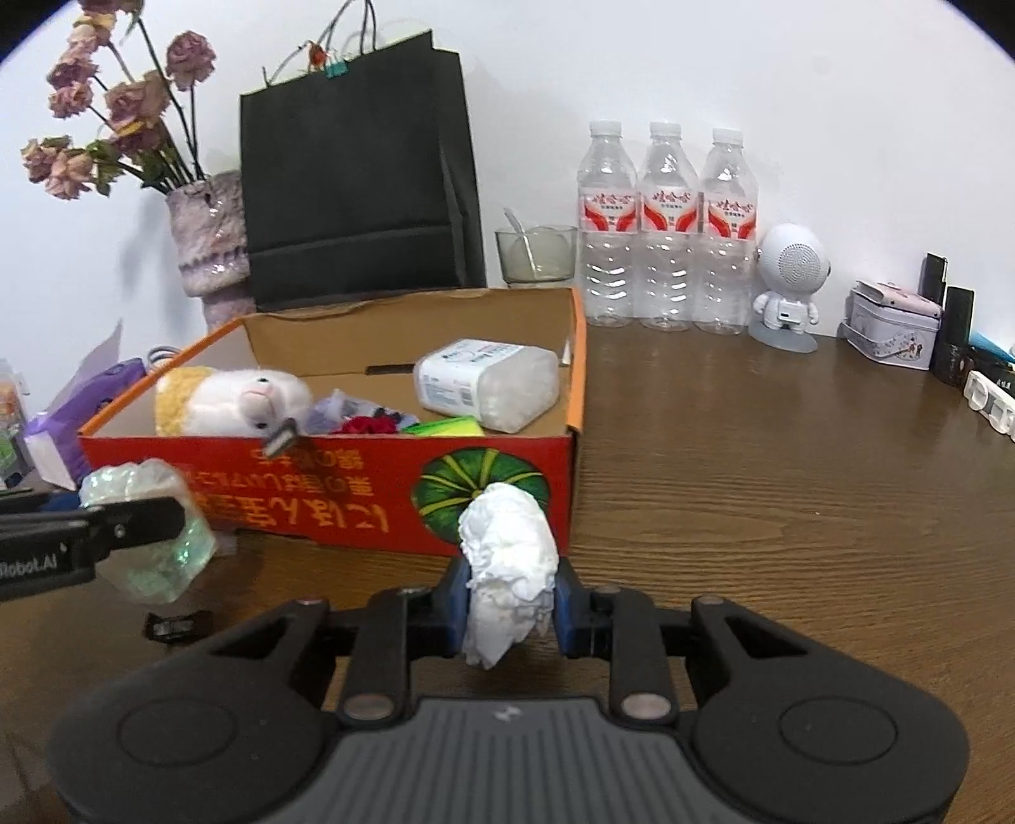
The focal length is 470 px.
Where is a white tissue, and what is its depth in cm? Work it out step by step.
Pixel: (509, 544)
Opposite edges: (472, 576), (555, 573)
Size in pixels = sqrt((555 - 472)^2 + (576 - 573)^2) = 83 px
Physical size ≈ 2.2 cm
Distance from the camera = focal length * physical size / size in pixels = 470 * 2.2 / 83 = 12.5 cm
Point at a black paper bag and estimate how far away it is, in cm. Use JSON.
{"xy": [361, 201], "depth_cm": 39.6}
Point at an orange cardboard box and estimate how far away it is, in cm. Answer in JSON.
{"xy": [396, 493], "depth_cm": 19.8}
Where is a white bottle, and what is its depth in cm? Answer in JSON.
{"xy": [608, 196], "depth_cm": 40.2}
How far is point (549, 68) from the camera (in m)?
0.375
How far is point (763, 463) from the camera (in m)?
0.266
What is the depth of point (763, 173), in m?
0.390
